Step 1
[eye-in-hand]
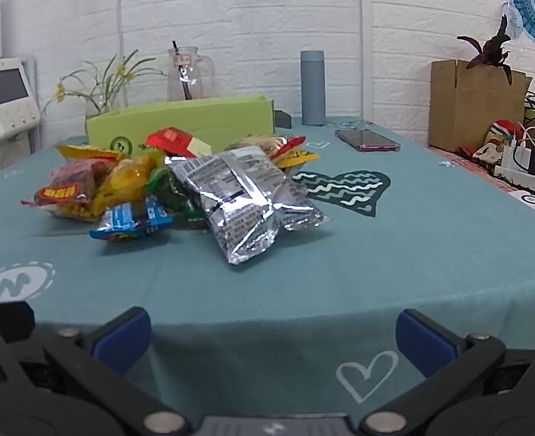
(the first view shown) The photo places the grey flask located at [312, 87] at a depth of 870 mm.
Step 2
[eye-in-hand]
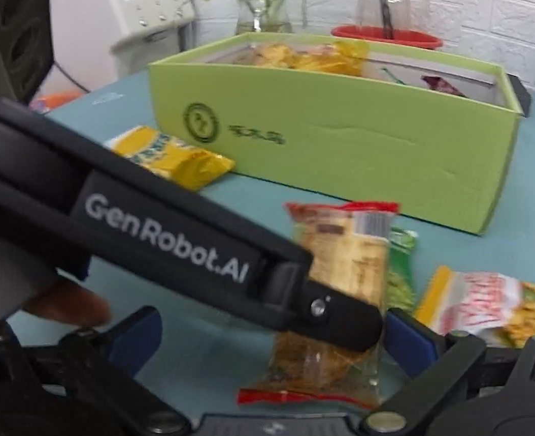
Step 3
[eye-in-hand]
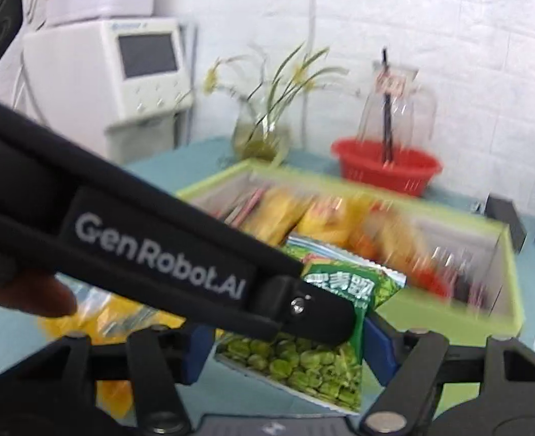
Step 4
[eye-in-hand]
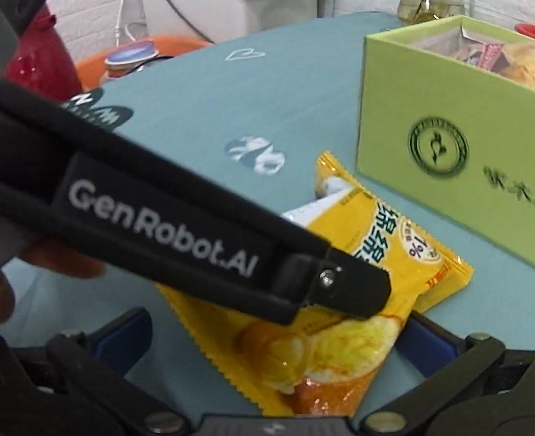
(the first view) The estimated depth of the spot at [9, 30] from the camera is 869 mm.
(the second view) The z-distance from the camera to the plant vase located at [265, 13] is 618 mm.
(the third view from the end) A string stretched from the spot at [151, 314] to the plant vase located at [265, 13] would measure 643 mm.
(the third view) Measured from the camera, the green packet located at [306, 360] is 122 mm away.
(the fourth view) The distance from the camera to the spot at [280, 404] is 112 mm.
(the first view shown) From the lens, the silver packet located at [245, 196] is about 294 mm away.
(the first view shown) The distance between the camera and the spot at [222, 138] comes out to 537 mm.
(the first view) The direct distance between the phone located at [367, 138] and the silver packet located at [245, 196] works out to 432 mm.
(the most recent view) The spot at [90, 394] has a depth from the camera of 62 mm.
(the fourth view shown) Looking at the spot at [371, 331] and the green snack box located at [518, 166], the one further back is the green snack box located at [518, 166].
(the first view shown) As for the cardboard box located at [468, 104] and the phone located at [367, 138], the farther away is the cardboard box.
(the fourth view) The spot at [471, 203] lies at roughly 185 mm from the camera.
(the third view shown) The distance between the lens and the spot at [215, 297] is 64 mm.
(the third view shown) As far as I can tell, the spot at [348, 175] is 595 mm from the camera.
